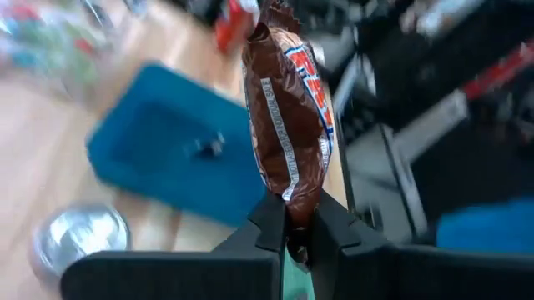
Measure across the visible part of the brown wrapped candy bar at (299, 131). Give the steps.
Physical span ≈ 2.7 cm
Edges: (252, 139), (334, 126)
Apparent span = √((334 − 252)² + (139 − 126)²) = 83 px
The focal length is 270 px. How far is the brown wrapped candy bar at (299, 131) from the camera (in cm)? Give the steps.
Depth = focal length × physical span ÷ apparent span = 270 × 2.7 ÷ 83 = 8.8 cm
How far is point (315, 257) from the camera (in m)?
0.08
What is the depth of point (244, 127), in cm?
49.1
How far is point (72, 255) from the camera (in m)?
0.19
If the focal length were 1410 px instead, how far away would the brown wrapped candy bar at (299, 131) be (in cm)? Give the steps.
Depth = focal length × physical span ÷ apparent span = 1410 × 2.7 ÷ 83 = 45.9 cm
